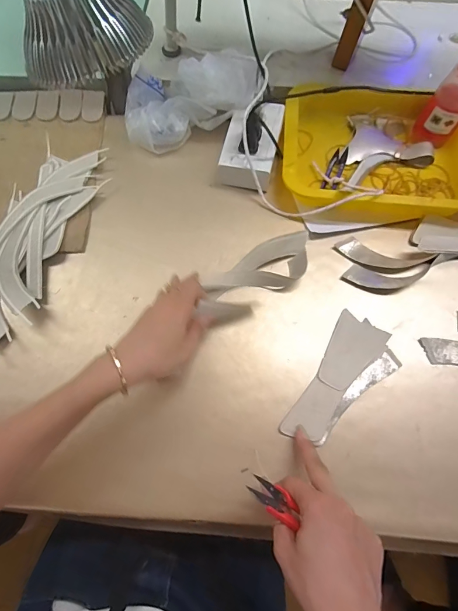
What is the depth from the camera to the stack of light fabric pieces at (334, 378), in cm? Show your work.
Opposite edges: (379, 328), (315, 445)
Physical size parallel to the image plane ≈ 14.8 cm
Size in pixels = √((379 − 315)² + (445 − 328)²) = 133 px
Focal length ≈ 360 px
Distance = focal length × physical size / size in pixels = 360 × 14.8 / 133 = 40.1 cm
